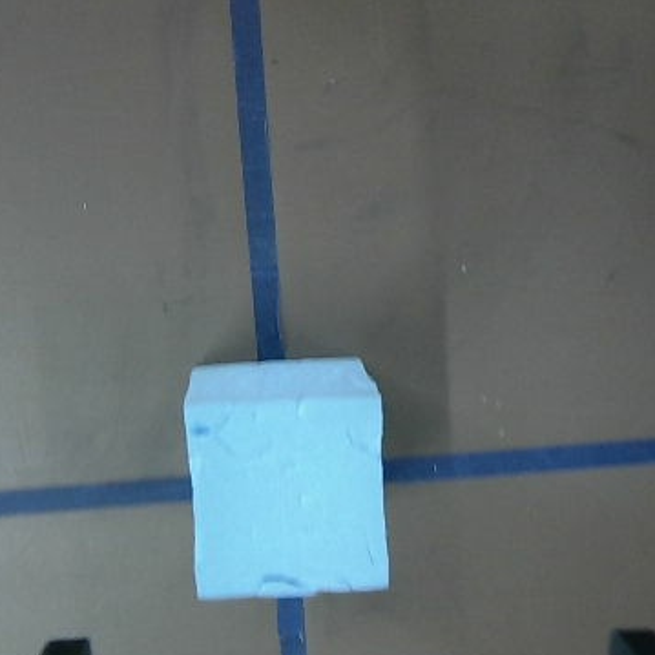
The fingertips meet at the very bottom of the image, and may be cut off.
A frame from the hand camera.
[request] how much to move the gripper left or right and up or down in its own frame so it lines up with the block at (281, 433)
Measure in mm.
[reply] 12 to the left, 22 up
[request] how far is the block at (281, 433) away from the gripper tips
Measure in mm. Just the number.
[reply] 98
